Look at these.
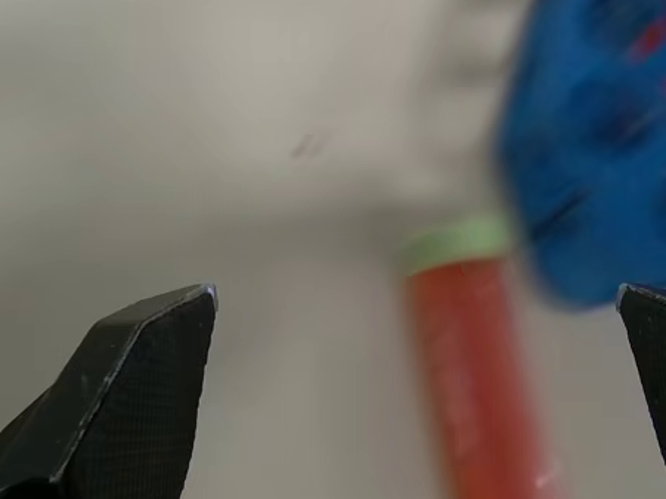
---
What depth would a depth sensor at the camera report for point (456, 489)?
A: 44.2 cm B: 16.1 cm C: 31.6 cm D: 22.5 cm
B: 16.1 cm
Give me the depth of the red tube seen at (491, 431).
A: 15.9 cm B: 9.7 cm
A: 15.9 cm
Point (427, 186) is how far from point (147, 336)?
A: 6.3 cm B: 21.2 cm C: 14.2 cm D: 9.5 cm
C: 14.2 cm
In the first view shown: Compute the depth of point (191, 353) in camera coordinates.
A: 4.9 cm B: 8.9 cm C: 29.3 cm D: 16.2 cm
B: 8.9 cm
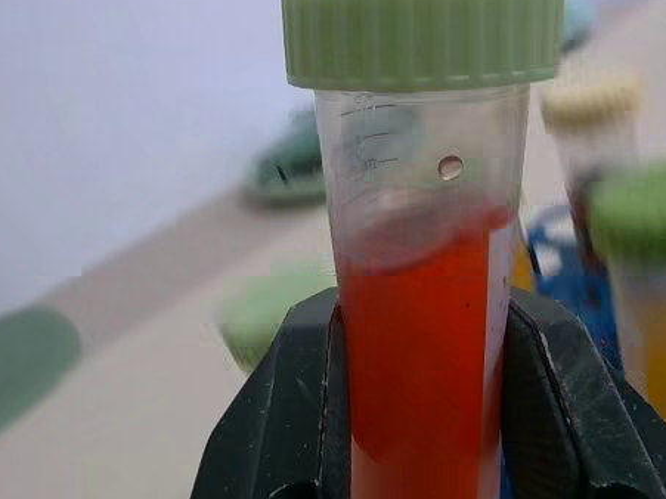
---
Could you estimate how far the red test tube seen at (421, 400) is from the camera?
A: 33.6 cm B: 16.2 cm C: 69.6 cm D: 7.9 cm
D: 7.9 cm
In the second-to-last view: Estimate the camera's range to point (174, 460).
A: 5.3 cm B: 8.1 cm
B: 8.1 cm
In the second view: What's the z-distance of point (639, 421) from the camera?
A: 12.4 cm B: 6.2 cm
B: 6.2 cm
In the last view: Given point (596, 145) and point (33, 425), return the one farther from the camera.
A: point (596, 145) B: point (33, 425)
B: point (33, 425)
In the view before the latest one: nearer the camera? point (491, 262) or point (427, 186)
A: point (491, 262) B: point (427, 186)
A: point (491, 262)
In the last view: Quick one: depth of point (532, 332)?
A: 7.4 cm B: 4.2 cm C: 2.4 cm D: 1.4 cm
A: 7.4 cm
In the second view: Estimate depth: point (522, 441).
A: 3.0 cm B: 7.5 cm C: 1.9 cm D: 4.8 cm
B: 7.5 cm
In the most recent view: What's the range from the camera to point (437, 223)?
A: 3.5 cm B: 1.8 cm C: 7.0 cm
C: 7.0 cm
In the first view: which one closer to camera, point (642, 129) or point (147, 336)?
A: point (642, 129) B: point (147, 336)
B: point (147, 336)
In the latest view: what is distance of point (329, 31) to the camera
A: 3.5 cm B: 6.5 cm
B: 6.5 cm
